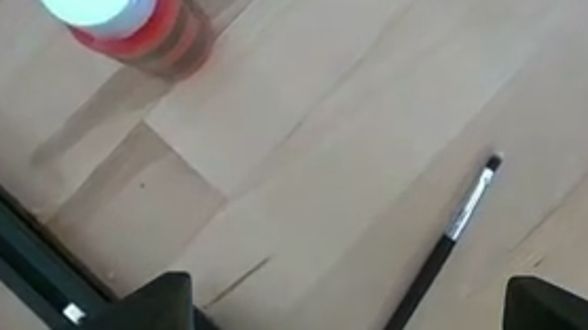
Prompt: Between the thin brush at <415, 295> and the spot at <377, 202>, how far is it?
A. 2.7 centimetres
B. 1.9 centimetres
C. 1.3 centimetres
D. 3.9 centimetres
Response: D. 3.9 centimetres

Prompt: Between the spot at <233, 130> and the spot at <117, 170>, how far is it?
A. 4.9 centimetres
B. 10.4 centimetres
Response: A. 4.9 centimetres

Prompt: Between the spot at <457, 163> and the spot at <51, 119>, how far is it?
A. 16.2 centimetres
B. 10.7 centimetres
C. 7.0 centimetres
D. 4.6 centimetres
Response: A. 16.2 centimetres

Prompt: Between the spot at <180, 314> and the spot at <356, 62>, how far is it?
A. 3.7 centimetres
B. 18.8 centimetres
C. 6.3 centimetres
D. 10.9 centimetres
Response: B. 18.8 centimetres

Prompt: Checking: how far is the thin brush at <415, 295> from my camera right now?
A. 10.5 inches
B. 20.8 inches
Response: A. 10.5 inches

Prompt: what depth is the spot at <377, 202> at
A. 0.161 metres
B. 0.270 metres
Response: B. 0.270 metres

